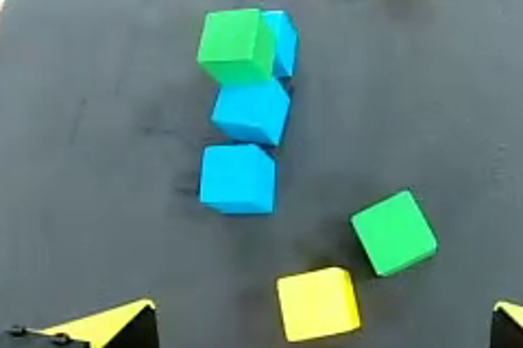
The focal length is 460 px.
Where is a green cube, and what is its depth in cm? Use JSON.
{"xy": [395, 231], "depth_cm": 20.1}
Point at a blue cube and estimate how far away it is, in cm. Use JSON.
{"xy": [240, 170], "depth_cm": 22.9}
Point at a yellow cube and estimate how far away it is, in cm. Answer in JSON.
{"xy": [317, 301], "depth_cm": 19.7}
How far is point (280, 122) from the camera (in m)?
0.255
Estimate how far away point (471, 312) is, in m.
0.206
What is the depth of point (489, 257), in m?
0.214
